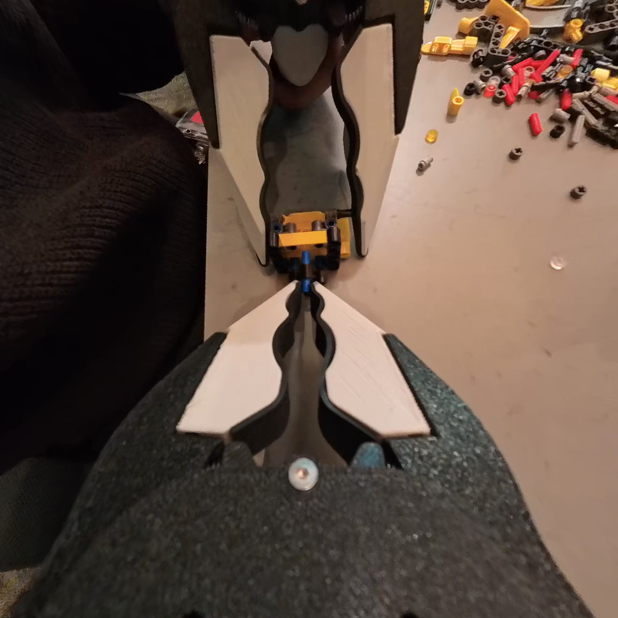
What's the 3D distance pixel (184, 346) to pixel (448, 561)? Give it in cm. No need to be exact. Roughly 25 centimeters
the depth at pixel (50, 96)? Give it in cm. No need to be exact. Roughly 18 centimeters
Please give distance of pixel (0, 180) from pixel (514, 420). Give it in cm. No need to be exact. Roughly 30 centimeters
Depth to pixel (0, 180), please. Give it in cm. No need to be exact. Roughly 13 centimeters
What's the camera's distance to pixel (585, 478)? Give it in cm. No need to be exact. Roughly 13 centimeters
